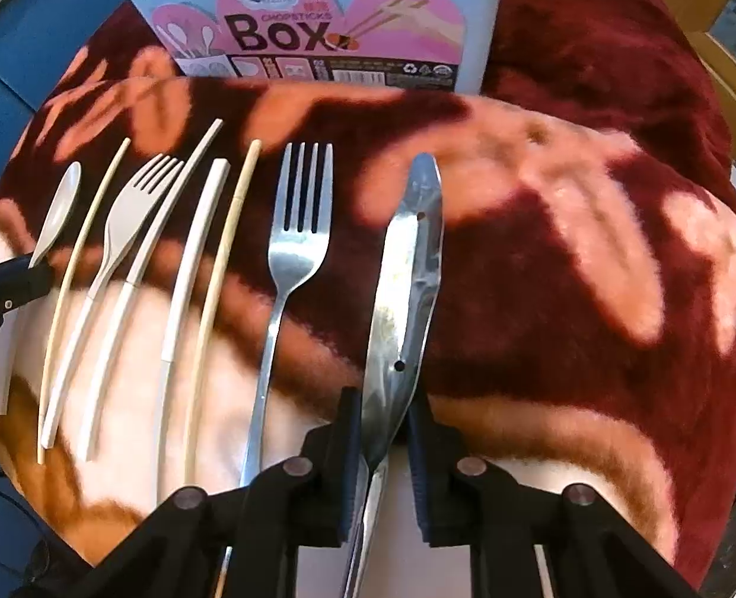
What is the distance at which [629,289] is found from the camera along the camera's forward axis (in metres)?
0.121

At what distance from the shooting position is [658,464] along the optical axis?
0.338ft

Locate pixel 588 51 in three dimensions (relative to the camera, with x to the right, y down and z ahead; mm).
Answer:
(134, -154, 155)

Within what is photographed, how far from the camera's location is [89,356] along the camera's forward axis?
139 millimetres

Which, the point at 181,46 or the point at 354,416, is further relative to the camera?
the point at 181,46

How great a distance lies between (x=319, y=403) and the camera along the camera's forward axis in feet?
0.409

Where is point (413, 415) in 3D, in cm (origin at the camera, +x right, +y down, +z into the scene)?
(1.3, 3.5, 10.4)

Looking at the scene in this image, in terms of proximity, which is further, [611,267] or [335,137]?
[335,137]

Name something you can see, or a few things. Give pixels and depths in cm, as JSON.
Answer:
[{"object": "shiny steel table knife", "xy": [406, 298], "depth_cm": 12.1}, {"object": "steel fork", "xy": [296, 250], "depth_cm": 13.6}]

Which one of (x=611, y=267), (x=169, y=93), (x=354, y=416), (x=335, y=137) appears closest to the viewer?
(x=354, y=416)

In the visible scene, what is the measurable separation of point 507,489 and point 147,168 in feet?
0.642

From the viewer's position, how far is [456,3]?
0.102 meters

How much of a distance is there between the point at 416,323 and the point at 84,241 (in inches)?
7.09

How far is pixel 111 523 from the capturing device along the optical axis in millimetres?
119

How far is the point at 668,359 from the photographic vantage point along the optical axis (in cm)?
11.2

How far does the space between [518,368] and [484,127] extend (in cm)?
10.3

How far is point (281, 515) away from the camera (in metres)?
0.063

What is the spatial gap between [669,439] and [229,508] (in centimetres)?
16.2
